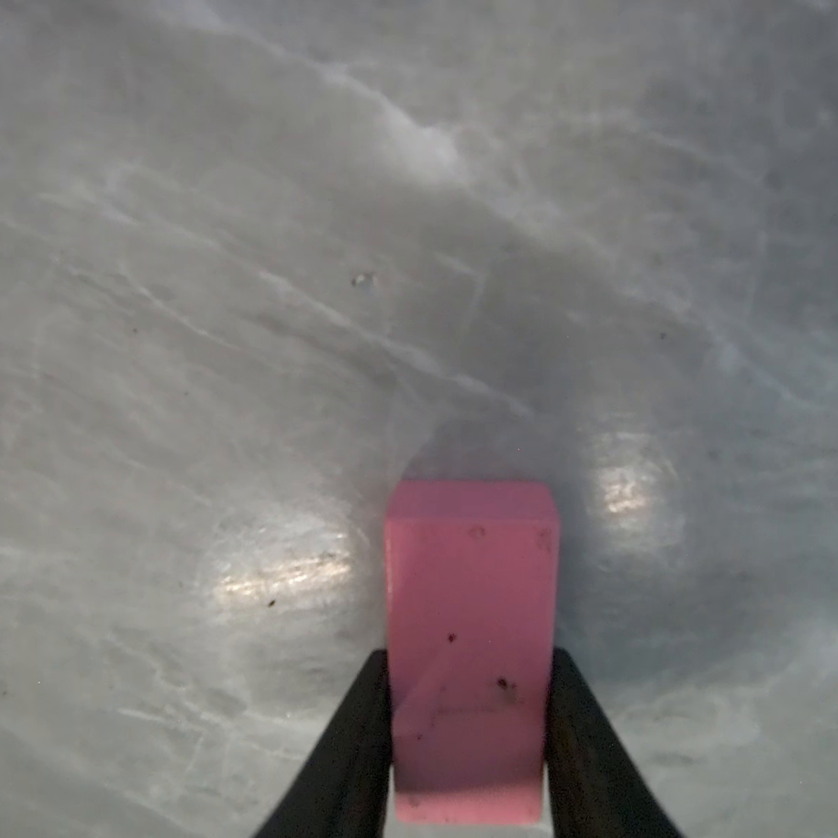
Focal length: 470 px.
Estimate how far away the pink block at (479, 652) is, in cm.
8.0
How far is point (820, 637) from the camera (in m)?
0.10
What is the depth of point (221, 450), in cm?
8.9
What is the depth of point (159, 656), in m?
0.10
